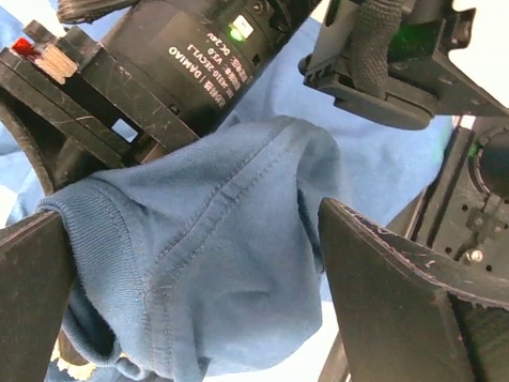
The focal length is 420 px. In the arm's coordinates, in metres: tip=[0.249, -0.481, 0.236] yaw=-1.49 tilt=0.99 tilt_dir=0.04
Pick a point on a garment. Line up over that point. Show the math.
Garment: at (195, 242)
Where the gripper would land: (200, 203)
Offset right in the picture ≈ -0.002 m
Offset up in the picture ≈ -0.012 m
Picture right, in the arm's axes = (cos(yaw), sin(yaw)) = (cos(-1.49), sin(-1.49)) = (0.081, -0.997)
Picture up, in the arm's axes = (-sin(yaw), cos(yaw)) = (0.997, 0.081)
Move = offset right · picture right + offset up · picture up = -0.002 · (0.081, -0.997) + (-0.012) · (0.997, 0.081) = (-0.012, 0.001) m
Goal = tip + move = (0.249, -0.481) + (-0.012, 0.001) = (0.237, -0.480) m
Distance to move = √((-0.012)² + 0.001²) = 0.012 m
Lined up to begin with (within 0.02 m)? 0.012 < 0.02, so yes
